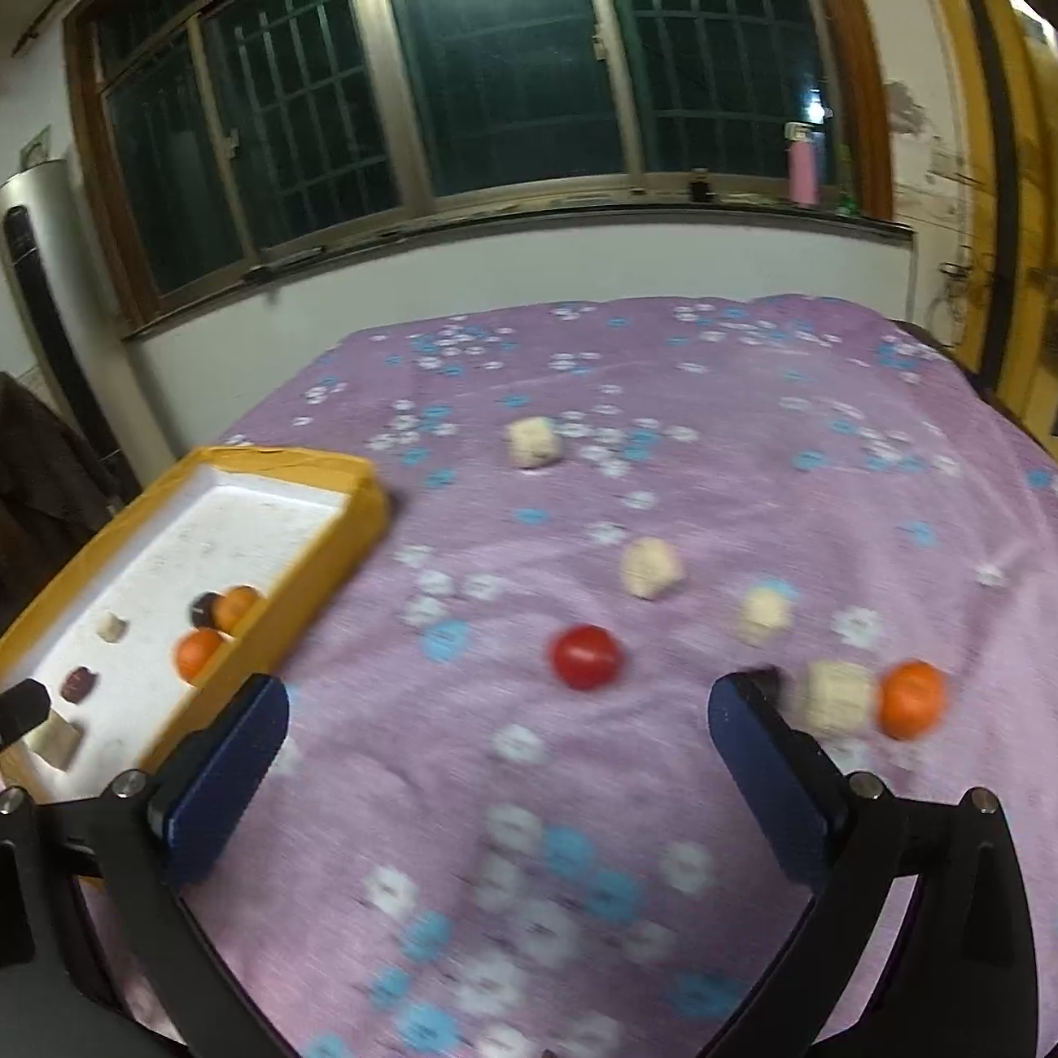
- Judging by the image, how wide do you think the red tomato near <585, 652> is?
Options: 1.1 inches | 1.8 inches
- 1.1 inches
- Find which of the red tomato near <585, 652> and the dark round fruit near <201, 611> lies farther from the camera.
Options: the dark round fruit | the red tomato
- the dark round fruit
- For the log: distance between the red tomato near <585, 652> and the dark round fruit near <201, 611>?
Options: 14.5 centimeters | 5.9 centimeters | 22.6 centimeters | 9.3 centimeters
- 22.6 centimeters
